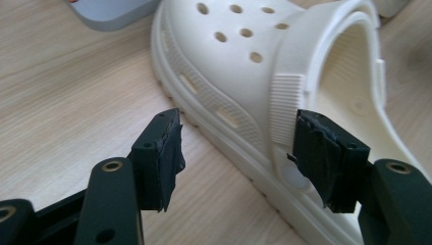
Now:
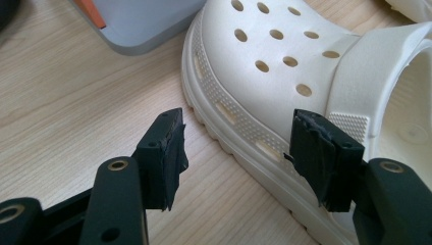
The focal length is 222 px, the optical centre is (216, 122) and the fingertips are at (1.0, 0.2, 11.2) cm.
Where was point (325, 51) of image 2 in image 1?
[277, 24]
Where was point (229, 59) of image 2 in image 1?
[191, 30]
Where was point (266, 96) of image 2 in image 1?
[223, 64]
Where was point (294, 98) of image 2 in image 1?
[248, 65]
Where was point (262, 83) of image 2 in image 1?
[219, 52]
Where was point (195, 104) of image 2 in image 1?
[162, 78]
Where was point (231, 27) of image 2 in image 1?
[194, 1]
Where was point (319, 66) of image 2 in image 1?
[271, 37]
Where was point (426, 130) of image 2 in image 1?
[369, 101]
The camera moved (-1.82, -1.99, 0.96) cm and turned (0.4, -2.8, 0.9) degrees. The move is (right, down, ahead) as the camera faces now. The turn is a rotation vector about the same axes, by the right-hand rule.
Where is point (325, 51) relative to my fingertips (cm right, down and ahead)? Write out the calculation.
Match in image 1: (277, 24)
Lens distortion: small
With the camera's turn undone = (277, 24) rotated by (-0.4, 2.8, -0.9) degrees = (287, 23)
Disparity in x = 287 - 325 = -38 px
Pixels from centre = 287 - 216 = 71 px
Depth = (focal length * move right - pixels from centre * move ahead) / disparity = (222 * (-1.82) - 71 * 0.96) / (-38) = (-404.04 - 68.16) / (-38) = -472.2 / (-38) = 12.4 cm
Right of the camera = (x - centre x) * depth / focal length = (325 - 216) * 12.4 / 222 = 6.1 cm
Down from the camera = (y - centre y) * depth / focal length = (51 - 122) * 12.4 / 222 = -4.0 cm
From the fingertips = (right, down, depth) - fingertips = (6.1, -4.0, 12.4) - (1.0, 0.2, 11.2) = (5.1, -4.2, 1.2) cm
Between the fingers? no
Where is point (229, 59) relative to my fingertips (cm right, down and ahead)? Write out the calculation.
Match in image 1: (191, 30)
Lens distortion: small
With the camera's turn undone = (191, 30) rotated by (-0.4, 2.8, -0.9) degrees = (201, 33)
Disparity in x = 201 - 229 = -28 px
Pixels from centre = 201 - 216 = -15 px
Depth = (focal length * move right - pixels from centre * move ahead) / disparity = (222 * (-1.82) - (-15) * 0.96) / (-28) = (-404.04 - (-14.4)) / (-28) = -389.64 / (-28) = 13.9 cm
Right of the camera = (x - centre x) * depth / focal length = (229 - 216) * 13.9 / 222 = 0.8 cm
Down from the camera = (y - centre y) * depth / focal length = (59 - 122) * 13.9 / 222 = -3.9 cm
From the fingertips = (right, down, depth) - fingertips = (0.8, -3.9, 13.9) - (1.0, 0.2, 11.2) = (-0.2, -4.1, 2.7) cm
Between the fingers? no
